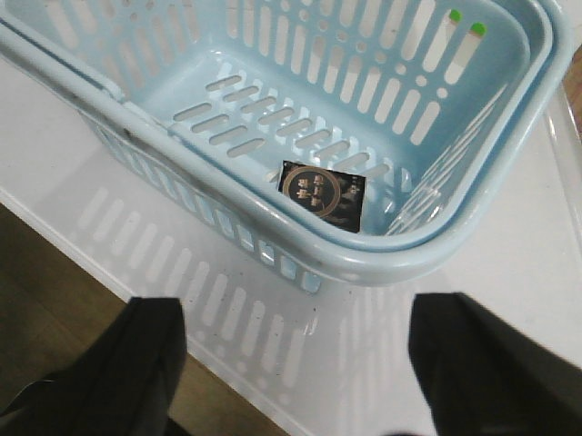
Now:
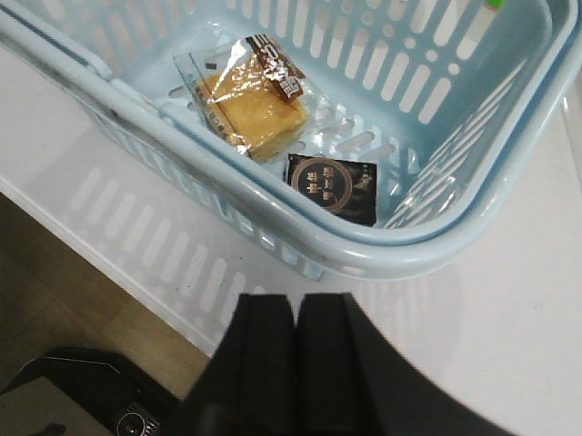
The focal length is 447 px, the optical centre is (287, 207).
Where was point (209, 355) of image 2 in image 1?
[209, 368]
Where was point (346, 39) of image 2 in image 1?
[341, 66]
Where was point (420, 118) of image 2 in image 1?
[412, 140]
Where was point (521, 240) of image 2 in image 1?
[512, 255]
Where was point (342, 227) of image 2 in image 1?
[337, 235]
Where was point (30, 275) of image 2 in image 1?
[30, 298]
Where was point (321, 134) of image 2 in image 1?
[319, 156]
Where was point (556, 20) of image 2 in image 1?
[533, 47]
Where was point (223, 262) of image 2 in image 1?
[224, 277]
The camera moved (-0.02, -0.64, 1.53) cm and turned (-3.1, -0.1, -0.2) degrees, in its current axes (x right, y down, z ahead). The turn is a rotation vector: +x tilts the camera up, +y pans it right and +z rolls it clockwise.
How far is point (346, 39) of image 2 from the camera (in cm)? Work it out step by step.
Match in image 1: (341, 66)
Lens distortion: small
With the camera's turn undone = (341, 66) rotated by (3.1, 0.1, 0.2) degrees = (343, 39)
Parallax in x = 343 − 346 = -3 px, too small to triangulate
Estimated depth ≈ 36.9 cm
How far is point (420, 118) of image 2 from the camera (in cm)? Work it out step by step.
Match in image 1: (412, 140)
Lens distortion: small
With the camera's turn undone = (412, 140) rotated by (3.1, 0.1, 0.2) degrees = (414, 115)
Parallax in x = 414 − 420 = -6 px, too small to triangulate
Estimated depth ≈ 37.9 cm
